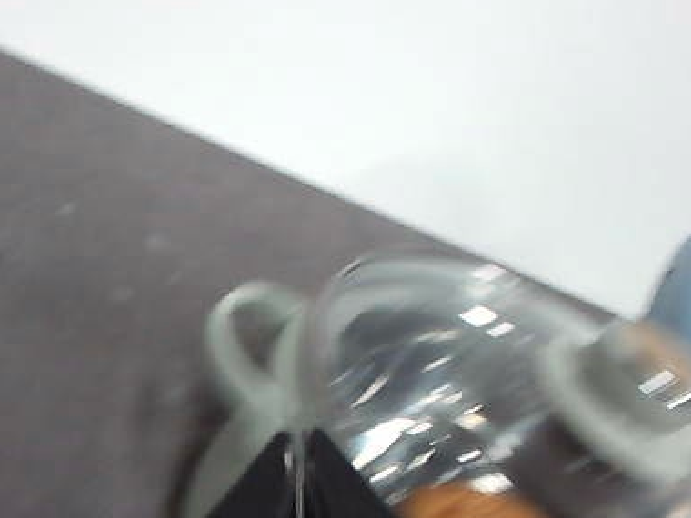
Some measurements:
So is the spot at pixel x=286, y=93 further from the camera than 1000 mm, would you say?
No.
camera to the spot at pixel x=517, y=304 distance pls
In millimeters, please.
432 mm.
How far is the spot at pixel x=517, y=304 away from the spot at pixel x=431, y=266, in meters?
0.060 m.
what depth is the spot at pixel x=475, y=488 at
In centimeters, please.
36.9 cm.
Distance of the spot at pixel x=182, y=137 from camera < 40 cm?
No.
